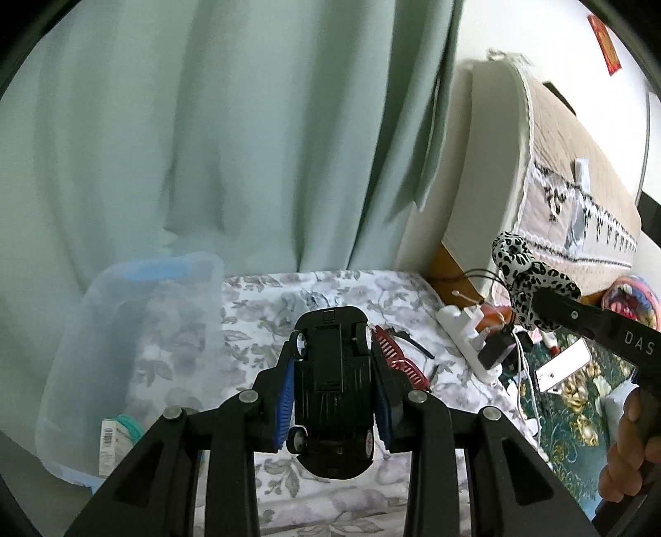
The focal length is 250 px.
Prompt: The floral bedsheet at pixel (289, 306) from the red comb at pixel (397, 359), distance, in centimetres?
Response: They're about 19.8 cm apart.

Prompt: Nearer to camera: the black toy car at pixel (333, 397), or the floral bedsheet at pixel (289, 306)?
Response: The nearer one is the black toy car.

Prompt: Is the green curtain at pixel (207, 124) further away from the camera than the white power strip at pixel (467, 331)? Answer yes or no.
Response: No.

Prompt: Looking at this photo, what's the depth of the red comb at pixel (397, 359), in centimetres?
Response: Approximately 32.5 cm.

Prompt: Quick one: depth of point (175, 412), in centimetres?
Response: It's 6.4 cm away.

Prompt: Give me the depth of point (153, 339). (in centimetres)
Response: 37.3 cm.

